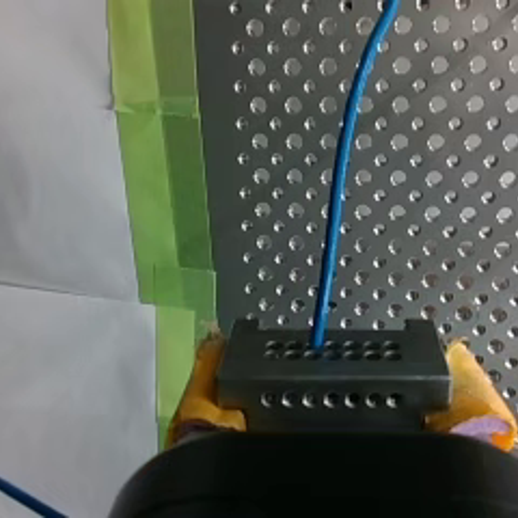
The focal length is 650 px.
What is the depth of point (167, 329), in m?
0.421
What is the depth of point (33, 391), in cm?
46.4
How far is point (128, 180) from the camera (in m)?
0.393
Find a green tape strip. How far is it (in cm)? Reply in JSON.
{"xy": [152, 24], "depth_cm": 36.2}
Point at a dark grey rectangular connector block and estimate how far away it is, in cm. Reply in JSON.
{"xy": [365, 383], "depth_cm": 12.5}
